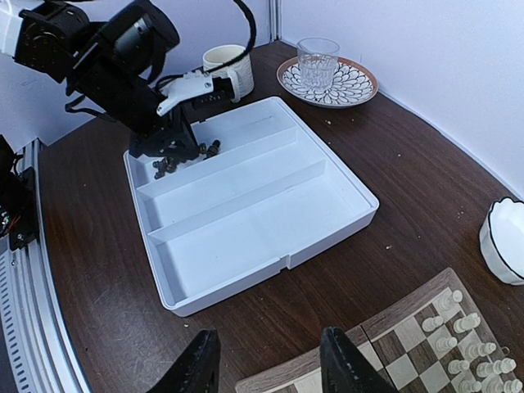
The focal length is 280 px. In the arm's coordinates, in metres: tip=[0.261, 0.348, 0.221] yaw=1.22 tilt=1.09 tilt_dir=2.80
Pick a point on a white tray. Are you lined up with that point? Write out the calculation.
White tray: pixel (239, 216)
Where the gripper would land if lowered straight down: (277, 368)
Offset right in the image ≈ -0.045 m
Offset up in the image ≈ 0.193 m
Image right, in the arm's axes = (cos(yaw), sin(yaw)) = (cos(1.22), sin(1.22)) = (0.344, 0.939)
Image up, in the arm's axes = (-sin(yaw), cos(yaw)) = (-0.939, 0.344)
Move = offset right × image right + offset up × image up = -0.045 × (0.344, 0.939) + 0.193 × (-0.939, 0.344) = (-0.197, 0.024) m
Goal = tip + move = (0.261, 0.348) + (-0.197, 0.024) = (0.064, 0.372) m
Length of the move = √((-0.197)² + 0.024²) = 0.198 m
Lined up (within 0.02 m)? 0.198 ≥ 0.02, so no
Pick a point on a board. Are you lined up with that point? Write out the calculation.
Board: pixel (391, 340)
Where the gripper would land if lowered straight down: (277, 368)
Offset right in the image ≈ 0.121 m
Offset up in the image ≈ 0.016 m
Image right, in the arm's axes = (cos(yaw), sin(yaw)) = (cos(1.22), sin(1.22)) = (0.344, 0.939)
Image up, in the arm's axes = (-sin(yaw), cos(yaw)) = (-0.939, 0.344)
Move = offset right × image right + offset up × image up = 0.121 × (0.344, 0.939) + 0.016 × (-0.939, 0.344) = (0.027, 0.119) m
Goal = tip + move = (0.261, 0.348) + (0.027, 0.119) = (0.288, 0.467) m
Length of the move = √(0.027² + 0.119²) = 0.122 m
Lined up (within 0.02 m)? 0.122 ≥ 0.02, so no
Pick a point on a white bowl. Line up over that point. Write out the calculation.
White bowl: pixel (503, 227)
Where the gripper would land if lowered straight down: (277, 368)
Offset right in the image ≈ 0.363 m
Offset up in the image ≈ 0.143 m
Image right, in the arm's axes = (cos(yaw), sin(yaw)) = (cos(1.22), sin(1.22)) = (0.344, 0.939)
Image up, in the arm's axes = (-sin(yaw), cos(yaw)) = (-0.939, 0.344)
Move = offset right × image right + offset up × image up = 0.363 × (0.344, 0.939) + 0.143 × (-0.939, 0.344) = (-0.009, 0.390) m
Goal = tip + move = (0.261, 0.348) + (-0.009, 0.390) = (0.252, 0.738) m
Length of the move = √((-0.009)² + 0.390²) = 0.390 m
Lined up before moving (within 0.02 m)? 0.390 ≥ 0.02, so no
